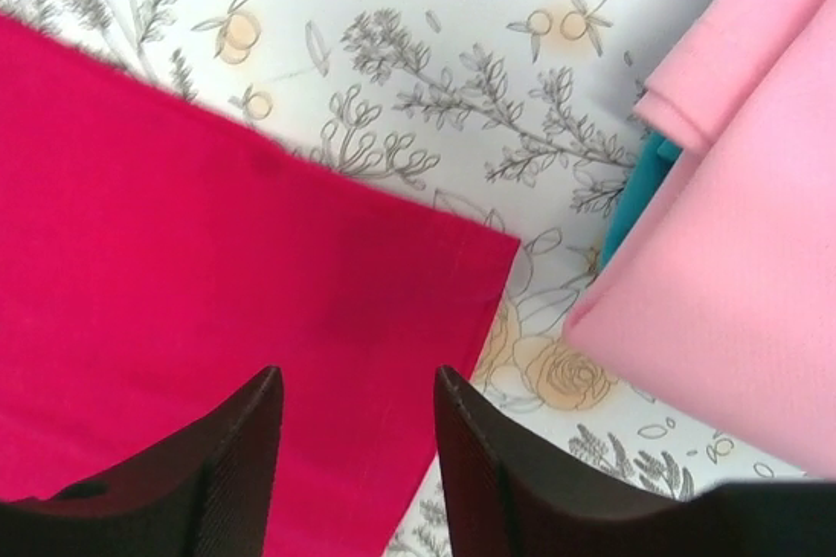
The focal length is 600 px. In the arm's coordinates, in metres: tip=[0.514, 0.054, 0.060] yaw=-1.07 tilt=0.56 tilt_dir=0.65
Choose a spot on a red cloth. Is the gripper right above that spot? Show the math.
Red cloth: pixel (98, 252)
Where the gripper would land: (371, 318)
Offset right in the picture ≈ -0.087 m
Offset up in the picture ≈ 0.019 m
Picture right, in the arm's axes = (cos(yaw), sin(yaw)) = (cos(-1.07), sin(-1.07)) = (0.480, -0.877)
Picture up, in the arm's axes = (-sin(yaw), cos(yaw)) = (0.877, 0.480)
Move = offset right × picture right + offset up × picture up = -0.087 × (0.480, -0.877) + 0.019 × (0.877, 0.480) = (-0.025, 0.085) m
New position = tip + move = (0.514, 0.054) + (-0.025, 0.085) = (0.489, 0.139) m
Distance to move = √((-0.025)² + 0.085²) = 0.089 m
Lined up (within 0.02 m)? 0.089 ≥ 0.02, so no
